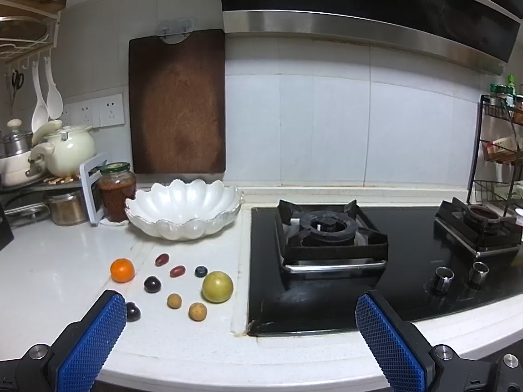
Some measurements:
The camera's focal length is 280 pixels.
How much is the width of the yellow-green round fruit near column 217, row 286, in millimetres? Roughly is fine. roughly 49 millimetres
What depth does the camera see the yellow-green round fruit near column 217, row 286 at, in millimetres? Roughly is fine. roughly 404 millimetres
